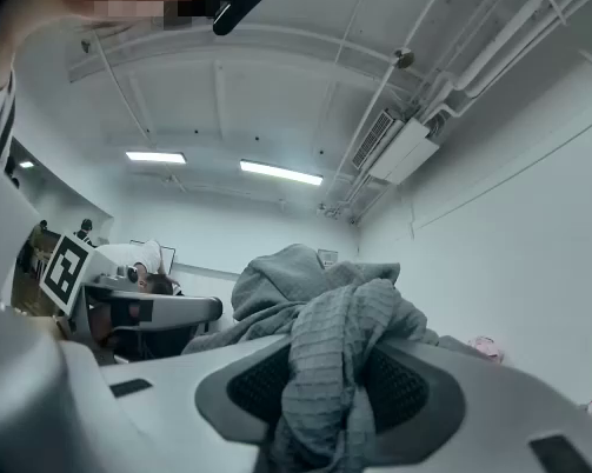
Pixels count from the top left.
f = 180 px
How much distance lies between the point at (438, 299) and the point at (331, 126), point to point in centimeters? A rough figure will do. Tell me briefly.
~269 centimetres

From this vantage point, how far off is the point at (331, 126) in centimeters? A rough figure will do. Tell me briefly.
Looks like 237 centimetres.

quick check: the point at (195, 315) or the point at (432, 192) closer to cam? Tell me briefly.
the point at (195, 315)

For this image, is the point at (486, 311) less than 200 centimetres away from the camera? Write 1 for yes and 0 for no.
1

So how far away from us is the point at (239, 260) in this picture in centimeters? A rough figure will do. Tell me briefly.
360 centimetres.

